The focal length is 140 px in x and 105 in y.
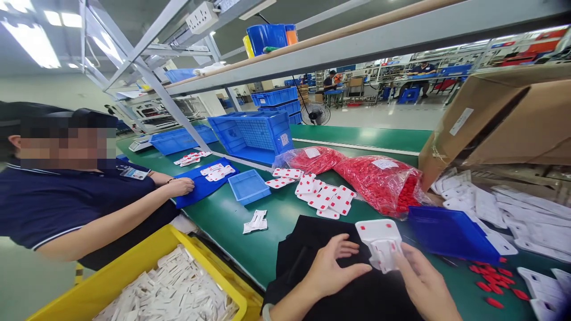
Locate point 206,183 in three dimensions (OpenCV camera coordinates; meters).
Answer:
(-0.426, 0.154, 0.725)

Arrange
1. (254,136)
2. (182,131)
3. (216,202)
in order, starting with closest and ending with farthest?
(216,202) < (254,136) < (182,131)

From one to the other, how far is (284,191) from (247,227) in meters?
0.217

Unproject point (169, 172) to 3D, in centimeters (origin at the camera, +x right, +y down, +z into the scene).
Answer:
(-76.8, 9.6, 90.0)

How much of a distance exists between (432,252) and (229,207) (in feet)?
2.071

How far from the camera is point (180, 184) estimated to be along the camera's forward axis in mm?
561

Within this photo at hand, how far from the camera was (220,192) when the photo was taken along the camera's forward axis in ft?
2.197

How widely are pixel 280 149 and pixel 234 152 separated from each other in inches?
18.20

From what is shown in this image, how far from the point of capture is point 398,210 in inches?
17.28

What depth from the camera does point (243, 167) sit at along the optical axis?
846mm

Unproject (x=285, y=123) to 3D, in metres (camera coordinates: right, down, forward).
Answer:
(-0.013, -0.251, 0.695)

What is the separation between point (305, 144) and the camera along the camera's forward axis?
1.140 m

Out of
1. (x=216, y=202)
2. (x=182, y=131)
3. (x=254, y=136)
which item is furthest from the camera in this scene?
(x=182, y=131)

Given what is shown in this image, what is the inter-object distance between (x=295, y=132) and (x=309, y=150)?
85.5cm

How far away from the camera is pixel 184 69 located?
26.04 inches

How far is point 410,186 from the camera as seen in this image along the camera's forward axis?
19.31 inches

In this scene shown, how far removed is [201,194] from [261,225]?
1.271ft

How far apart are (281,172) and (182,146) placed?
115.1 cm

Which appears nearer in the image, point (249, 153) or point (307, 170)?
point (307, 170)

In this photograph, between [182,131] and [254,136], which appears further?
[182,131]

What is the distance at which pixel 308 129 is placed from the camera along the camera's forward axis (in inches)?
60.69

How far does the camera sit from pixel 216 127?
0.866 m
